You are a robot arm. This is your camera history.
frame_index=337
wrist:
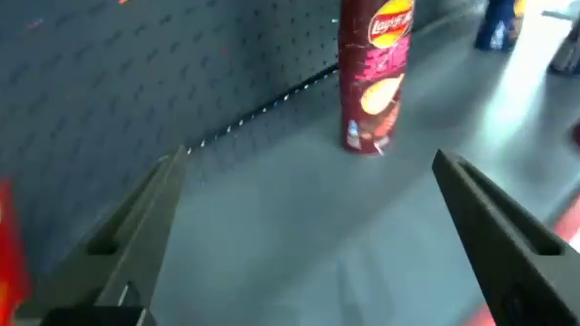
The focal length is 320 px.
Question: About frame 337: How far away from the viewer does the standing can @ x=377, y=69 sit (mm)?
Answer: 321 mm.

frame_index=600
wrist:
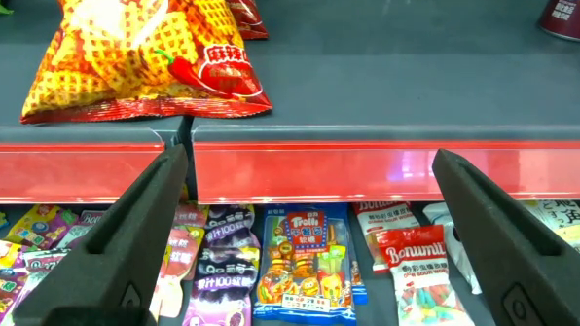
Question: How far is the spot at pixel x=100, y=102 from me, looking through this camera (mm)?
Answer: 250 mm.

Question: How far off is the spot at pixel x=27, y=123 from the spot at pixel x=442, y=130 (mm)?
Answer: 319 mm.

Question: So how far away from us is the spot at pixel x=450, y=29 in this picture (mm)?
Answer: 343 mm.

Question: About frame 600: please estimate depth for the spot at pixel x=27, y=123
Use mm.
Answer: 244 mm.

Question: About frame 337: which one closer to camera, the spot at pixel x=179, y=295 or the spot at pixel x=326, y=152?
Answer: The spot at pixel x=179, y=295.

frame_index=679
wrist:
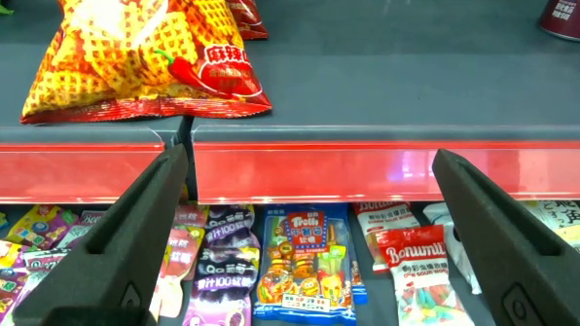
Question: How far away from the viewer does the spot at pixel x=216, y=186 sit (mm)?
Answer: 260 mm.

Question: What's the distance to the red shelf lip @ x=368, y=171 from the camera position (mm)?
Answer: 257 mm.

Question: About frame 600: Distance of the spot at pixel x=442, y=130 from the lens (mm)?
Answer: 238 mm.

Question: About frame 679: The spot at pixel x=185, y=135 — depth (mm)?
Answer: 247 mm.

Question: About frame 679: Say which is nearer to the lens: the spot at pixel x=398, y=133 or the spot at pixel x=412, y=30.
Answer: The spot at pixel x=398, y=133.

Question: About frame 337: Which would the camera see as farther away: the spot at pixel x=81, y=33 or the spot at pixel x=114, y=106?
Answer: The spot at pixel x=114, y=106.

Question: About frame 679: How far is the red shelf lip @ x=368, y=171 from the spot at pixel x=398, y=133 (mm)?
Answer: 39 mm.

